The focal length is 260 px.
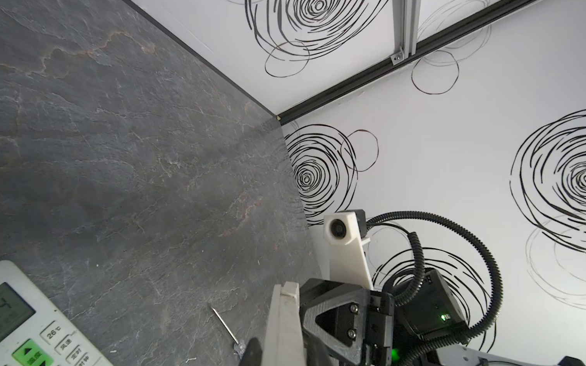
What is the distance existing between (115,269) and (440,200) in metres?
0.760

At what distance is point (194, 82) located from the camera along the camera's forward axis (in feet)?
1.548

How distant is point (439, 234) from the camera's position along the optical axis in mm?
720

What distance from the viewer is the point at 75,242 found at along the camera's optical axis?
0.712 ft

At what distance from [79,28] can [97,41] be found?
2.0cm

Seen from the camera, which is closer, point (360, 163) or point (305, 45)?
point (305, 45)

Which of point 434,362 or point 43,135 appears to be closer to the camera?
point 43,135

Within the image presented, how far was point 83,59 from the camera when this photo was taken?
285mm

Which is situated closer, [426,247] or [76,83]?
[76,83]

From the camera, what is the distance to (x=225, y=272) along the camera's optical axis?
38.0 cm

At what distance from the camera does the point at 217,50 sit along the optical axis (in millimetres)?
568

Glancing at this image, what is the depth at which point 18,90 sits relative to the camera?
0.219m

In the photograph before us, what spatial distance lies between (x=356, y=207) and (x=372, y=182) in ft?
0.281

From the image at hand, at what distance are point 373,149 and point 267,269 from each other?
501 millimetres

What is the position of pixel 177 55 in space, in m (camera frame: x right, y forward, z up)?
(-0.197, 0.452, 0.203)

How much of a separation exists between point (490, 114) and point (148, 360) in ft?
2.874

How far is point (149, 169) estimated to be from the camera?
31.5 centimetres

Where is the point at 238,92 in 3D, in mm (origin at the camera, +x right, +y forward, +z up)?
(-131, 631, 199)

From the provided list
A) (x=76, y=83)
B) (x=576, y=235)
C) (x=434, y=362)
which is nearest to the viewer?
(x=76, y=83)

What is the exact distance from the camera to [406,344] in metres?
0.286

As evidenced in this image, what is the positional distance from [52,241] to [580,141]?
986mm

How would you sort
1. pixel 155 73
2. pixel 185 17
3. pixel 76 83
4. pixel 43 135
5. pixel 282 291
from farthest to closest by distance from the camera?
pixel 185 17 → pixel 155 73 → pixel 76 83 → pixel 43 135 → pixel 282 291

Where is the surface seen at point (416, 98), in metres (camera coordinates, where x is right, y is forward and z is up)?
(0.359, 0.782, 0.226)
